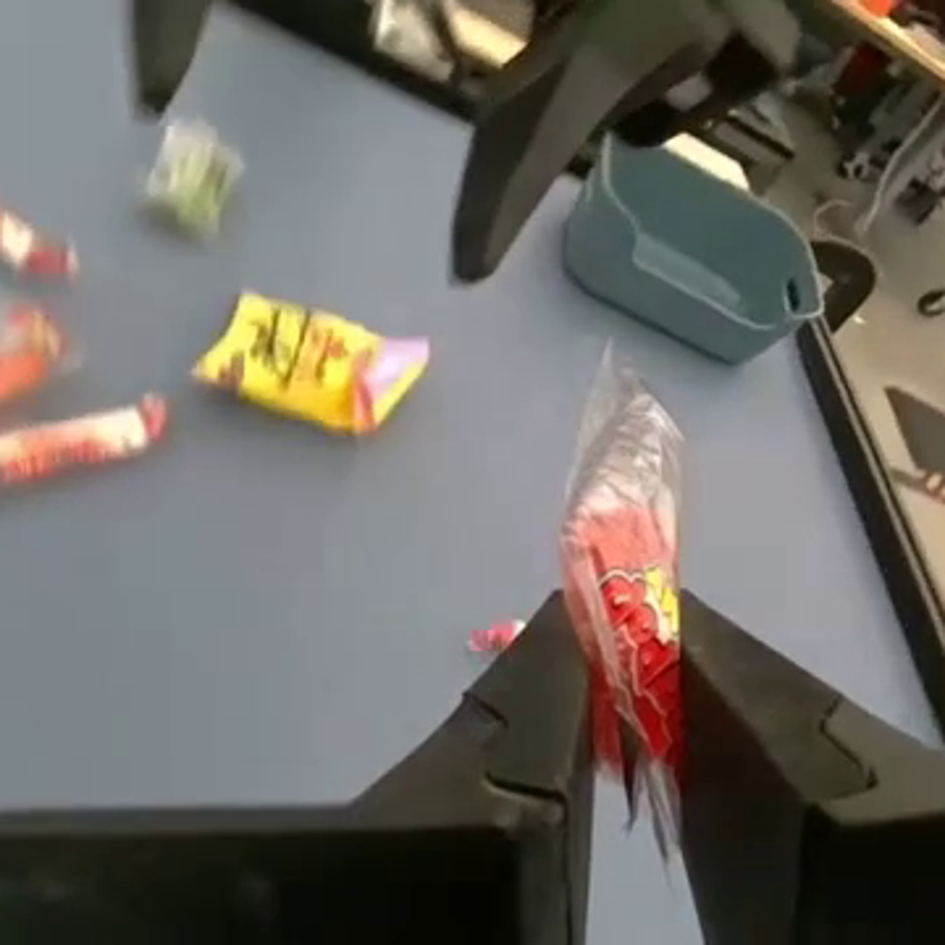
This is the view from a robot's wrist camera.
For a narrow frame that holds only half the photo, right or left, which half should go in so the teal bin @ 686,253 is excluded?
left

Suppose the robot's fingers can barely span the yellow packet @ 297,358. Would they span the teal bin @ 686,253?
no

If this photo were flipped top to bottom, which half would the yellow packet @ 297,358 appear in, left or right?
left

